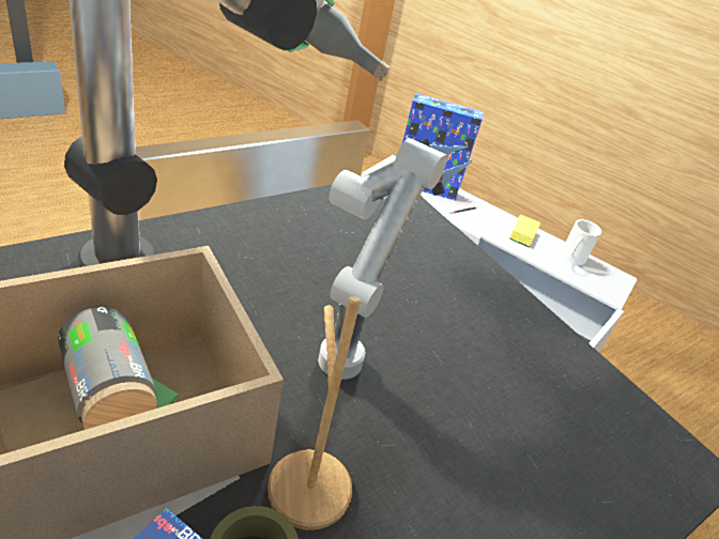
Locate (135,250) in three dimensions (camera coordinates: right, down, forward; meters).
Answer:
(-0.364, -0.030, 1.014)

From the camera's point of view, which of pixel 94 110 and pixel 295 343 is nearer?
pixel 94 110

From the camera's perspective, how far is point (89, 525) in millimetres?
704

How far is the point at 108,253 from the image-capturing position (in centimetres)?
99.1

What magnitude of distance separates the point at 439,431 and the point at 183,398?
371 millimetres

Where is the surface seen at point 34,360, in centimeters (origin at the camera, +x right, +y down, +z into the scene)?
(-43.3, 12.2, 83.8)

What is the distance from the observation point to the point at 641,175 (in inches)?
104.02

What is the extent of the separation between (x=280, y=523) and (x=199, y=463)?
120mm

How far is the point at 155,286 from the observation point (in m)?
0.857

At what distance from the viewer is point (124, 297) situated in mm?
844

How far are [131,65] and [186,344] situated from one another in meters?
0.405

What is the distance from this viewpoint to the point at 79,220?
2.557 meters

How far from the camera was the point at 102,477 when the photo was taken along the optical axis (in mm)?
661

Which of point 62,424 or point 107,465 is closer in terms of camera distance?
point 107,465

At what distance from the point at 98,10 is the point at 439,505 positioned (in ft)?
2.493

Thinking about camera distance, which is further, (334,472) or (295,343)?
(295,343)

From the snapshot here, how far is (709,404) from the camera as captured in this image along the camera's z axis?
2.373 meters
